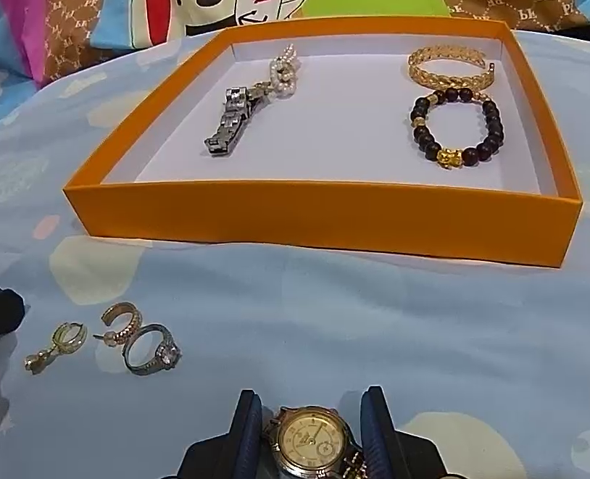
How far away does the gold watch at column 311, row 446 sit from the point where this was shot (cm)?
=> 10.7
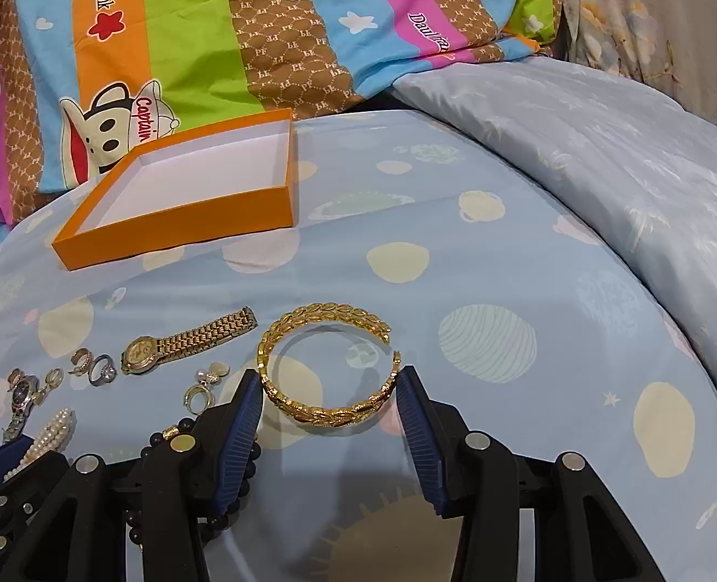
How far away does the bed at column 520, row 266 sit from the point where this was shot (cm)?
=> 18.6
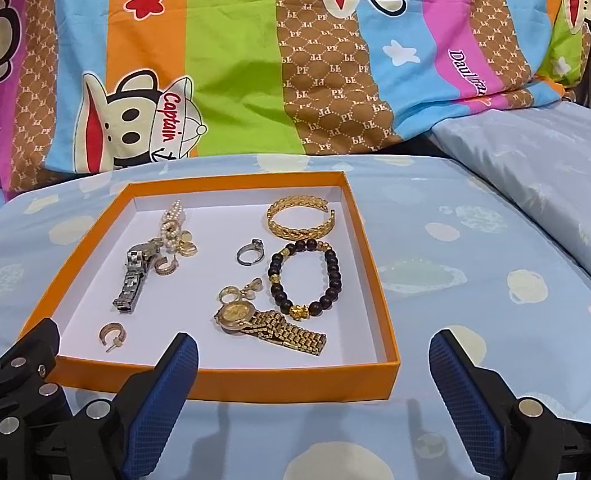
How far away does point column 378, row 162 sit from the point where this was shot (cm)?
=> 40.8
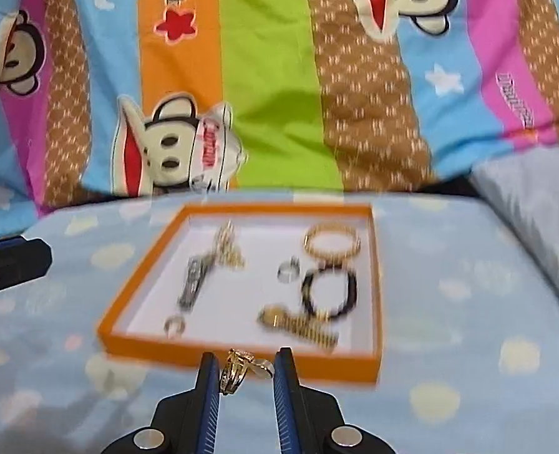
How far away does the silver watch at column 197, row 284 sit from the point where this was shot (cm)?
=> 34.1
